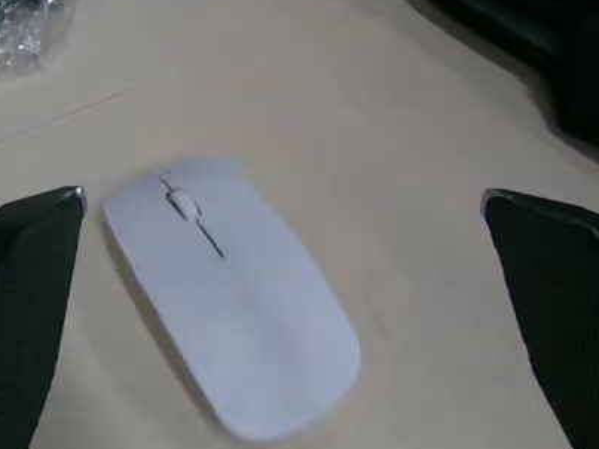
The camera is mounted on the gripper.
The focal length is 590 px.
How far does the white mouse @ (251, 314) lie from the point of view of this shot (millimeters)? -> 204
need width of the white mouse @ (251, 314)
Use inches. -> 2.3
